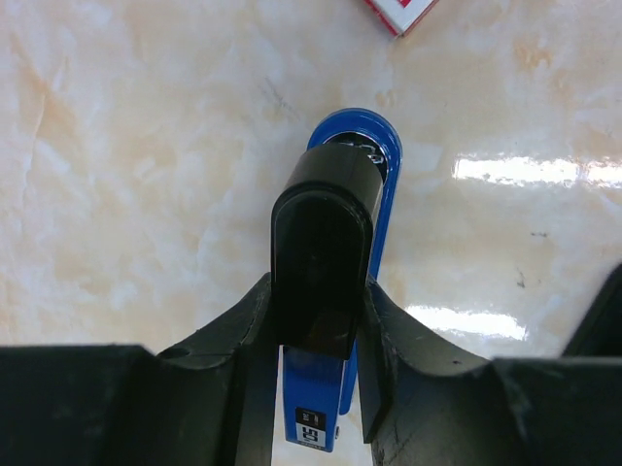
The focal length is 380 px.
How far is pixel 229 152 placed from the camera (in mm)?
188

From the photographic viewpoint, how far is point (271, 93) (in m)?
0.176

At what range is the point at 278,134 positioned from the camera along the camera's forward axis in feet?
0.590

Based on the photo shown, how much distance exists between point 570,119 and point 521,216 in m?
0.042

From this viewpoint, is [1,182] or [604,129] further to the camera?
[1,182]

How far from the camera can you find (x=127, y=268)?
0.222 metres

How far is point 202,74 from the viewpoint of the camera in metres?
0.182

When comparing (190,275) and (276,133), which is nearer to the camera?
(276,133)

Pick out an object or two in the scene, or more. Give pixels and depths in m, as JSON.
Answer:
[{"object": "stapler", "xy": [326, 252], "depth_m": 0.101}]

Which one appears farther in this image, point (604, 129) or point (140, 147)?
point (140, 147)

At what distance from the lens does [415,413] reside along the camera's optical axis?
1.21 inches

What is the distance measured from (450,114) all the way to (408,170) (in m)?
0.029

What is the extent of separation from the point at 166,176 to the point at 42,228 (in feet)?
0.323

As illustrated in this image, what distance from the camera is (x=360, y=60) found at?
16.3 centimetres

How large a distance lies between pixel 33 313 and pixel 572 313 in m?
0.316

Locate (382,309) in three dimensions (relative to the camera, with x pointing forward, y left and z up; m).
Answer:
(0.102, -0.018, -0.020)

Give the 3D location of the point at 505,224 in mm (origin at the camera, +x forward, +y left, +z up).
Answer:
(165, -83, 4)

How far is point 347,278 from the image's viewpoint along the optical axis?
103 millimetres
